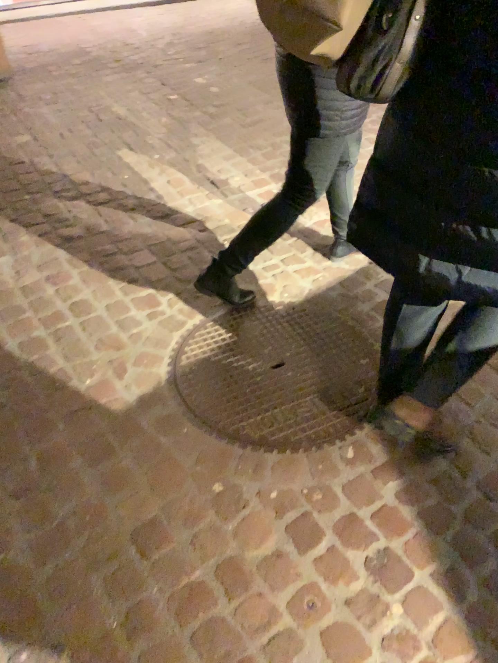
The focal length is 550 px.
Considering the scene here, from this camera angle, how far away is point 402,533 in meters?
1.39

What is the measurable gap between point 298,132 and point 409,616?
4.29 feet

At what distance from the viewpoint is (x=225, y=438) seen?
162 cm

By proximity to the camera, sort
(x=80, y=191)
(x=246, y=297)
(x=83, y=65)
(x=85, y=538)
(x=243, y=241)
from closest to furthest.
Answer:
(x=85, y=538)
(x=243, y=241)
(x=246, y=297)
(x=80, y=191)
(x=83, y=65)

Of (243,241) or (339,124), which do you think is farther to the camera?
(243,241)

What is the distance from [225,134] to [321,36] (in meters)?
2.58

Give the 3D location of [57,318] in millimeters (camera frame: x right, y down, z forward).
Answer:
(-690, -21, 2002)

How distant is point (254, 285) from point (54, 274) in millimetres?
800

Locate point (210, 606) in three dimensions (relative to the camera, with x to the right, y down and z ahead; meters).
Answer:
(-0.08, 0.63, 1.24)

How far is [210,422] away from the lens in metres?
1.67

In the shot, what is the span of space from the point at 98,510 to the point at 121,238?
4.42ft

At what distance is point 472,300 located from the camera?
3.94 ft

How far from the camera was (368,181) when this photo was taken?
1172 millimetres

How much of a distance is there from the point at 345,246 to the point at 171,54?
9.77 feet

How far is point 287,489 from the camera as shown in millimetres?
1485

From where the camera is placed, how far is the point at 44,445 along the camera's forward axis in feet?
5.14

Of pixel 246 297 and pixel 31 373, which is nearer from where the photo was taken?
pixel 31 373

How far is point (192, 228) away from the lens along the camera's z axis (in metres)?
2.56

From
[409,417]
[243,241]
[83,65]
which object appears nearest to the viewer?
[409,417]

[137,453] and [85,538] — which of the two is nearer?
[85,538]

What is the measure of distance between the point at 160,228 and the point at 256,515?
4.96 feet

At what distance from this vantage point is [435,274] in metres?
1.17

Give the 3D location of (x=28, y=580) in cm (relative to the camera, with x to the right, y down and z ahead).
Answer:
(-51, 59, 128)
